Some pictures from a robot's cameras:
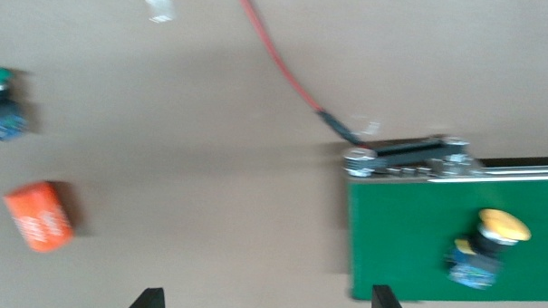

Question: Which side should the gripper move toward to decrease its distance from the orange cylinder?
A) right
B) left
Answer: B

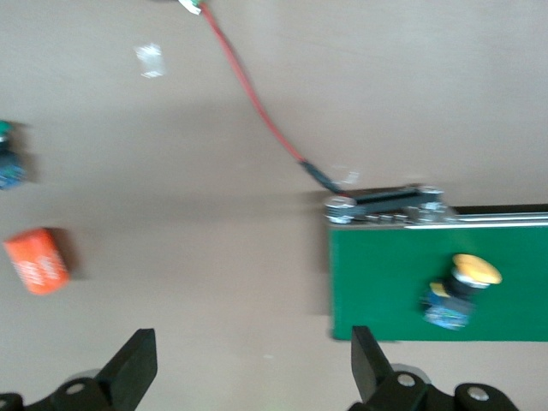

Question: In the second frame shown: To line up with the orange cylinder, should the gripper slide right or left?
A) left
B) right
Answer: A

